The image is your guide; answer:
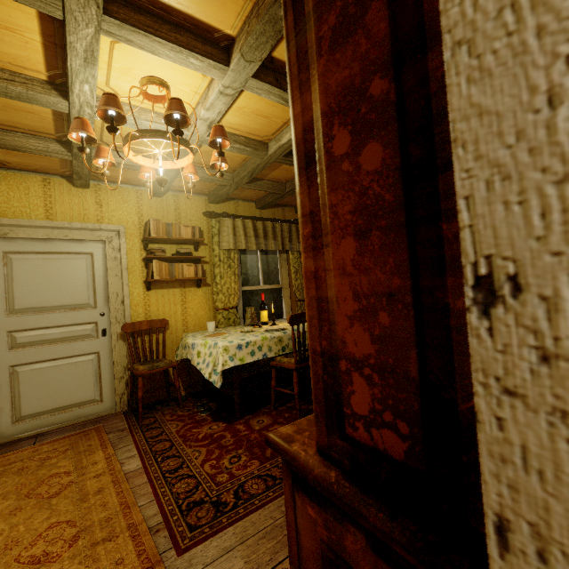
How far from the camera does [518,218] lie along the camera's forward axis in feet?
0.95

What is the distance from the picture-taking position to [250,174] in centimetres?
347

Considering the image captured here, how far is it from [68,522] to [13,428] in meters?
1.98

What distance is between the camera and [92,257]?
3.55 meters

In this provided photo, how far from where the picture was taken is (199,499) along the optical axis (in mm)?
1914

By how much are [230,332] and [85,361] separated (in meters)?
1.76

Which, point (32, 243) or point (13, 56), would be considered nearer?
point (13, 56)

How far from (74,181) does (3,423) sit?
2.72 meters

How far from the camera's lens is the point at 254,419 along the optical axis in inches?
120

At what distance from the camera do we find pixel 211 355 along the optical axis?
2.96 metres

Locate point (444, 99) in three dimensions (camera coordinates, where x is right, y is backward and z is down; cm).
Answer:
(24, -43, -28)

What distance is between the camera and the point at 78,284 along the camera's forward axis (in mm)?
3449

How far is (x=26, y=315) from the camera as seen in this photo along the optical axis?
3.16 metres

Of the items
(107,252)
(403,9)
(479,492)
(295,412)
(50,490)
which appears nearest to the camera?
(479,492)

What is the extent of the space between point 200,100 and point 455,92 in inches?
95.7

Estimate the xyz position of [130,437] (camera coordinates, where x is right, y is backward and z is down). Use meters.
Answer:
(-1.56, -2.87, 1.55)

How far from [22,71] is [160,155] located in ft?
3.13

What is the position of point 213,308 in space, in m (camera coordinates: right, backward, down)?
(-1.08, -4.36, 0.37)

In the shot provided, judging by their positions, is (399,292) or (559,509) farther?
(399,292)

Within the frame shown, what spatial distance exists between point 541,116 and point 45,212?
4.29m

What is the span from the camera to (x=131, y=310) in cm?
371

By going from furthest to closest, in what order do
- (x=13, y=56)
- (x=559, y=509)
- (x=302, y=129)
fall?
(x=13, y=56)
(x=302, y=129)
(x=559, y=509)

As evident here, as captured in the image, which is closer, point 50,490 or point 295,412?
point 50,490
